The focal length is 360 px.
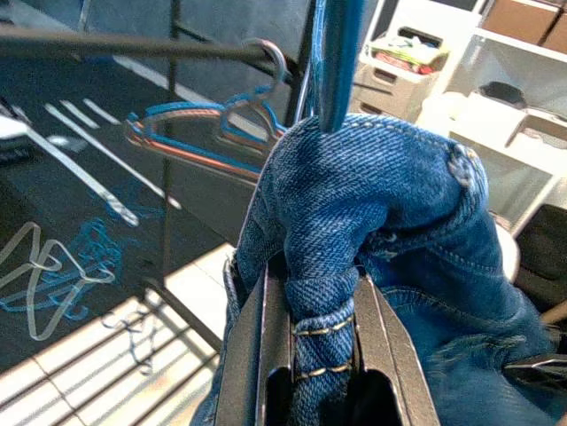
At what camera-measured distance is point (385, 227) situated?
0.097 meters

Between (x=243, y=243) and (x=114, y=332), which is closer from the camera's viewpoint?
(x=243, y=243)

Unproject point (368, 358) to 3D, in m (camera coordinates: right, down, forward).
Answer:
(0.015, 0.027, 0.067)

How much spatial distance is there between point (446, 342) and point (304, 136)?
109mm

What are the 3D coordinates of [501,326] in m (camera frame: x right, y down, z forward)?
(0.088, 0.047, 0.147)

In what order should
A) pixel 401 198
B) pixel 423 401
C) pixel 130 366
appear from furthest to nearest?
pixel 130 366, pixel 401 198, pixel 423 401

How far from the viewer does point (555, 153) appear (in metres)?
1.209

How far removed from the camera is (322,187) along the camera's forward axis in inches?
3.00

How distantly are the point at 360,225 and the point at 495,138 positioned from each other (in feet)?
4.475

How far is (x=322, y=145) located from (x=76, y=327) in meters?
1.112

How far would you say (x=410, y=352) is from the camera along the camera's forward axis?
6.9 centimetres

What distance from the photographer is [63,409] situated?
0.825m

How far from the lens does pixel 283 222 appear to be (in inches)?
3.30

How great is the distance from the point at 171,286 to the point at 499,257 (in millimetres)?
1149

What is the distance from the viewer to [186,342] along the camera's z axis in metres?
1.019

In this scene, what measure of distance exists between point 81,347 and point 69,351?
27 millimetres

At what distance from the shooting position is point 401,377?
6.5cm

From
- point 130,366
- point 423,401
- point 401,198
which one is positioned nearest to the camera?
point 423,401

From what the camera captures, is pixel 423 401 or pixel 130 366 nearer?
pixel 423 401

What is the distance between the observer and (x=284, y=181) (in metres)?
0.079

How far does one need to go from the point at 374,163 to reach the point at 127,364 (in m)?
1.039

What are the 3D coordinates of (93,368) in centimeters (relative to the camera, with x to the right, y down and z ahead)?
(-48.8, 39.3, 90.5)

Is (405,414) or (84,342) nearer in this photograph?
(405,414)
